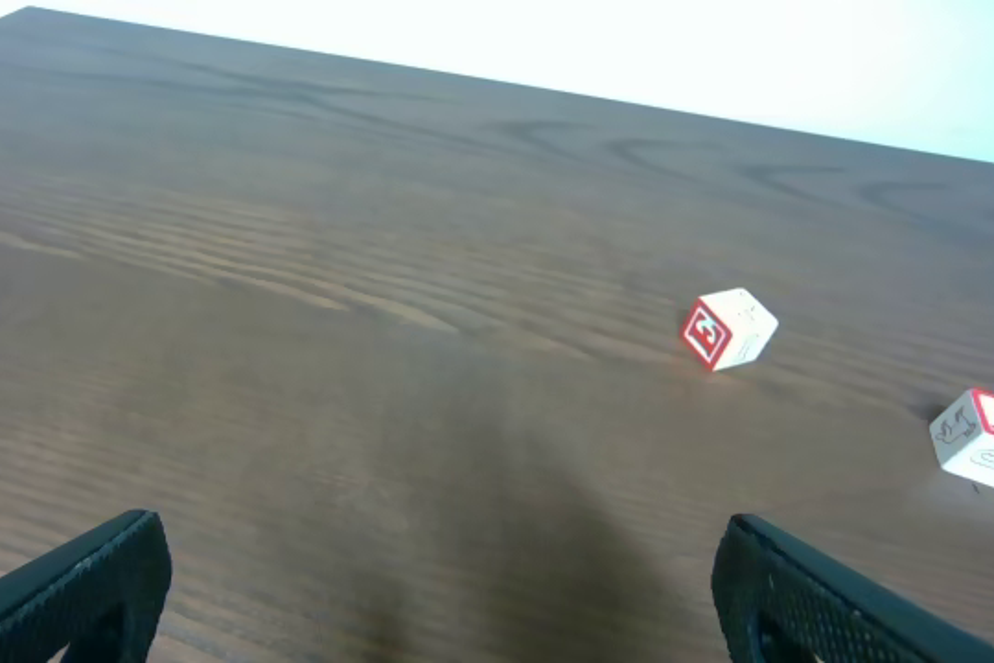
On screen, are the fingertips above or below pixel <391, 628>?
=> Above.
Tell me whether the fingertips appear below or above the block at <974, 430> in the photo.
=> Below.
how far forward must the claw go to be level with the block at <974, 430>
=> 15.5 cm.
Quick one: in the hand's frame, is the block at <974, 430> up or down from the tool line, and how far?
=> Down by 8.8 cm.
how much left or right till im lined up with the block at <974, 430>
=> Right by 24.8 cm.
